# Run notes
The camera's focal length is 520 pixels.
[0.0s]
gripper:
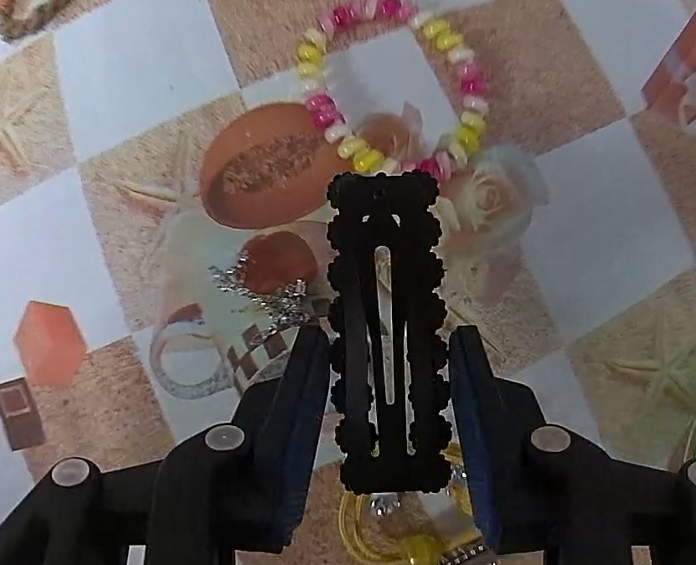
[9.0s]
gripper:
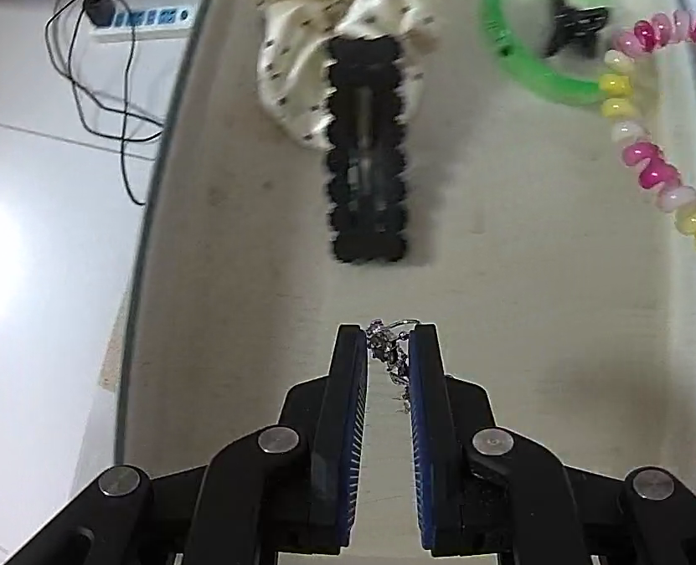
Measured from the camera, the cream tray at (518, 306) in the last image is nineteen centimetres away.
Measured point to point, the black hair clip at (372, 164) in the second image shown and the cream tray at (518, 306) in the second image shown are eight centimetres apart.
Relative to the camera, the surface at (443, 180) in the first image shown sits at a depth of seventeen centimetres.
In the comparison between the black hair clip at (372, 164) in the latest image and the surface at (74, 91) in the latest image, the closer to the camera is the black hair clip at (372, 164) in the latest image.
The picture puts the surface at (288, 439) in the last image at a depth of eight centimetres.
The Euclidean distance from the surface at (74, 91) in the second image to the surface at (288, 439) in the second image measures ninety-three centimetres.
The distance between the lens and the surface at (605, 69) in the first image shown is seventeen centimetres.
